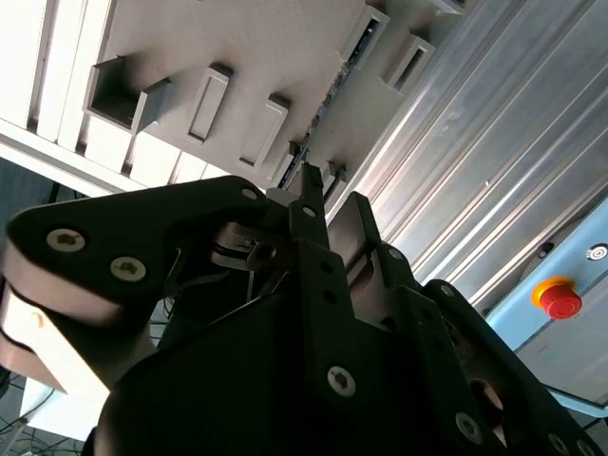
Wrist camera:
**Let's figure out how wide the red button seen at x=560, y=301 is. (Unit: millimeters) Roughly is fine.**
29

